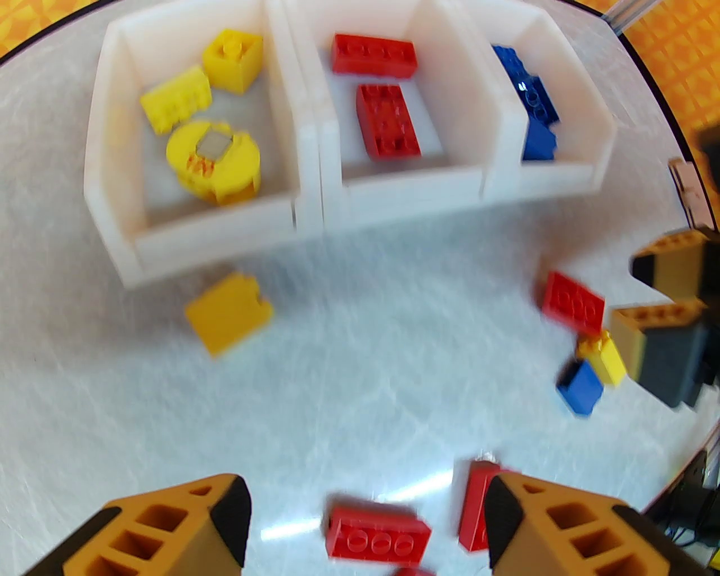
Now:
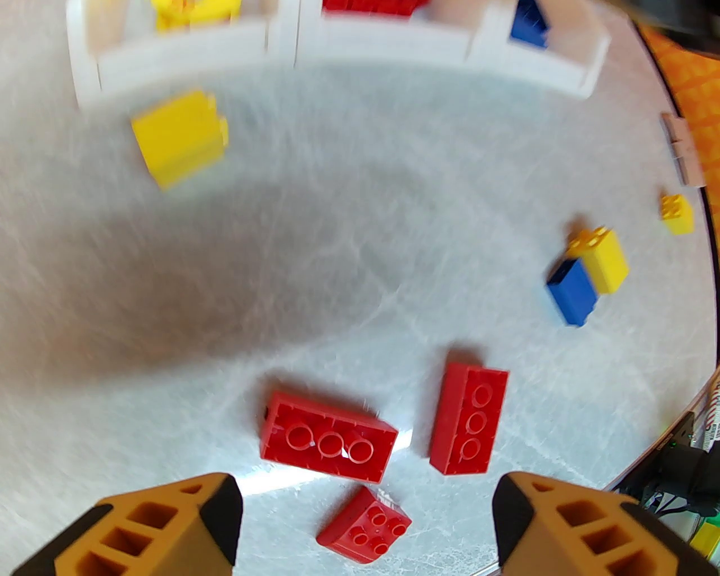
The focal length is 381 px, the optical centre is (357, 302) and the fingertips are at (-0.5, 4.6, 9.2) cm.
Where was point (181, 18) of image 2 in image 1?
[204, 183]
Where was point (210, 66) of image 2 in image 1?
[245, 246]
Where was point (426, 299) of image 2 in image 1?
[452, 423]
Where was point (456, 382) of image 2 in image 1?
[478, 482]
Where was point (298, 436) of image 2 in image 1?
[356, 541]
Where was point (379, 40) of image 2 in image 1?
[398, 197]
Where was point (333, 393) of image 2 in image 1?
[381, 507]
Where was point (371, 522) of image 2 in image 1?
out of view
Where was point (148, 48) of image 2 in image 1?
[182, 230]
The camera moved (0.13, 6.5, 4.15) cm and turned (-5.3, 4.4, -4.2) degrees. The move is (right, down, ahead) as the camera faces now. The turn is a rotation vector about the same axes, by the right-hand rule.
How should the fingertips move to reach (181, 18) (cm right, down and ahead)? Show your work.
Match in image 1: (204, 183)
Lens distortion: too large to triangulate
Estimated depth ≈ 14.2 cm
Right of the camera ≈ -9.8 cm
Down from the camera ≈ -15.7 cm
Offset = (right, down, depth) - fingertips = (-9.8, -15.7, 14.2) - (-0.5, 4.6, 9.2) = (-9.3, -20.3, 5.0) cm
Between the fingers? no
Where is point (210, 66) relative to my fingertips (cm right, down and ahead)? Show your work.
Match in image 1: (245, 246)
Lens distortion: too large to triangulate
Estimated depth ≈ 14.8 cm
Right of the camera ≈ -7.3 cm
Down from the camera ≈ -11.7 cm
Offset = (right, down, depth) - fingertips = (-7.3, -11.7, 14.8) - (-0.5, 4.6, 9.2) = (-6.8, -16.3, 5.6) cm
Between the fingers? no
